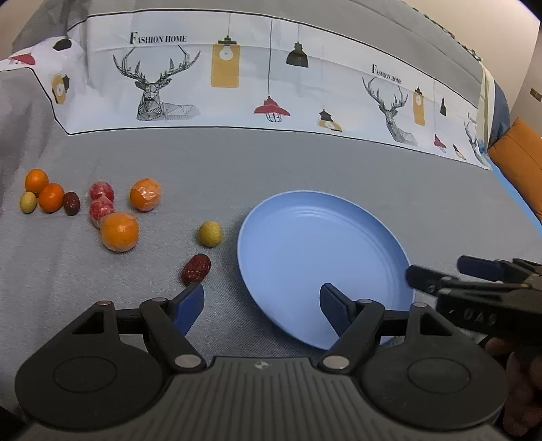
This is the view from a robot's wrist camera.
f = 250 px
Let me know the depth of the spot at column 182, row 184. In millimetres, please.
315 mm
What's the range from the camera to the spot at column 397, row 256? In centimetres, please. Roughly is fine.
28 cm
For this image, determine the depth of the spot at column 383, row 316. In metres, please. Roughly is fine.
0.09 m
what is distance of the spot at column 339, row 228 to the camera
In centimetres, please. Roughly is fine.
31 cm
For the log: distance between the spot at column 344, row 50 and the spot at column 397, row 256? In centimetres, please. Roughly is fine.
55 cm
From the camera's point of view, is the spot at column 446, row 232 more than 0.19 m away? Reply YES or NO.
YES
